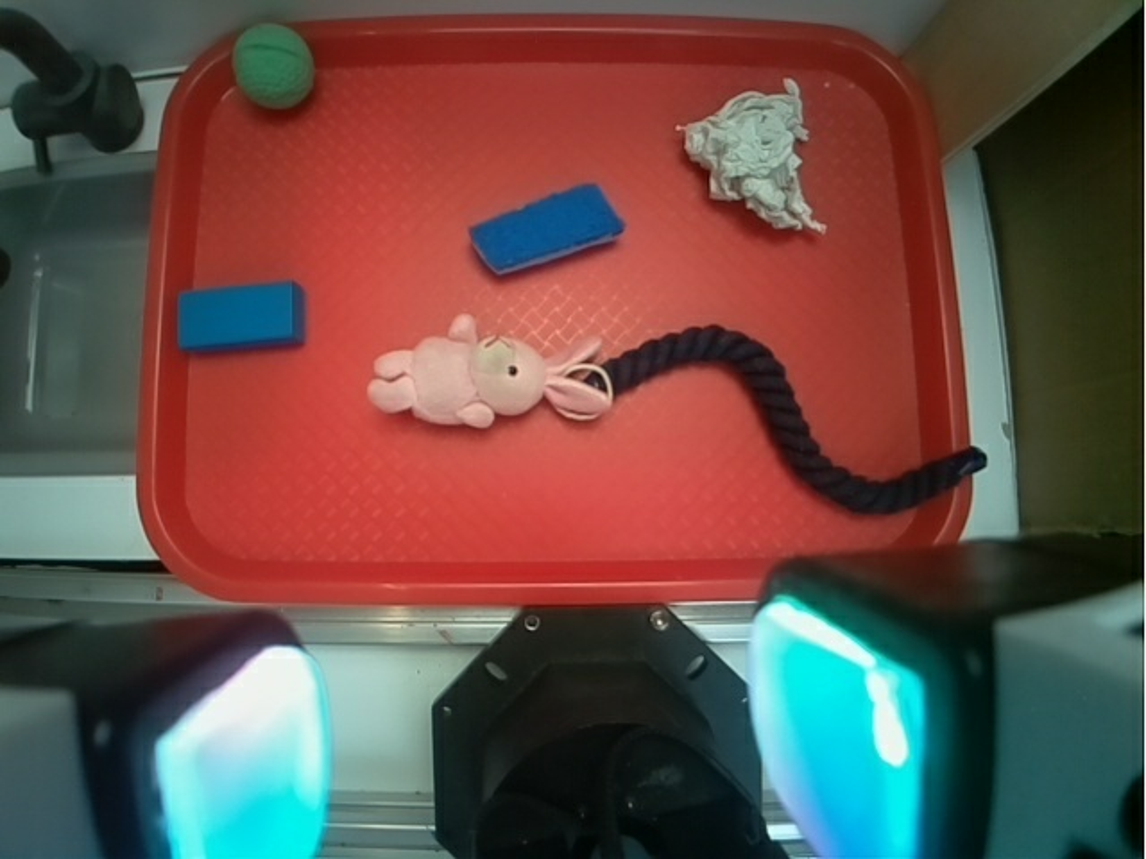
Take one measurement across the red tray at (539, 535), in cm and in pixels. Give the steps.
Physical size ~ 40.2 cm
Opposite edges: (147, 310), (957, 310)
Size in pixels = 957 - 147 = 810 px
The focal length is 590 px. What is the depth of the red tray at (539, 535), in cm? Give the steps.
Distance = focal length * physical size / size in pixels = 590 * 40.2 / 810 = 29.3 cm
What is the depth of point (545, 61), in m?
0.304
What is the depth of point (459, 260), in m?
0.295
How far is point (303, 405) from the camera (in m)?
0.288
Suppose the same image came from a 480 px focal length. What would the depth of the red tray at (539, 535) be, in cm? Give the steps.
Distance = focal length * physical size / size in pixels = 480 * 40.2 / 810 = 23.8 cm
